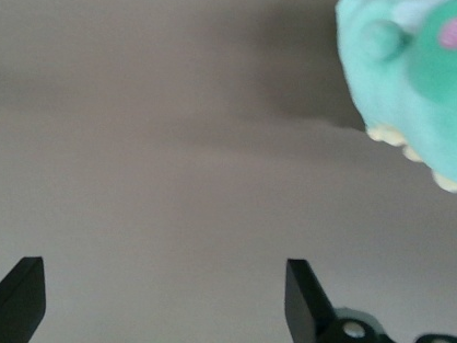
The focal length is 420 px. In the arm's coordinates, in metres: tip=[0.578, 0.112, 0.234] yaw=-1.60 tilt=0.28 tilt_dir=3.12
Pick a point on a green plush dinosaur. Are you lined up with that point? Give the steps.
Green plush dinosaur: at (456, 99)
Going straight down, the gripper lands at: (181, 82)
Offset right in the image ≈ 0.148 m
Offset up in the image ≈ 0.040 m (as if seen from straight overhead; perspective puts the point's pixel below the landing spot)
Image right, in the arm's axes = (cos(yaw), sin(yaw)) = (cos(-1.60), sin(-1.60)) = (-0.029, -1.000)
Image up, in the arm's axes = (-sin(yaw), cos(yaw)) = (1.000, -0.029)
Move = offset right × image right + offset up × image up = 0.148 × (-0.029, -1.000) + 0.040 × (1.000, -0.029) = (0.036, -0.149) m
New position = tip + move = (0.578, 0.112) + (0.036, -0.149) = (0.614, -0.037) m
Distance to move = √(0.036² + (-0.149)²) = 0.153 m
Lined up (within 0.02 m)? 0.153 ≥ 0.02, so no
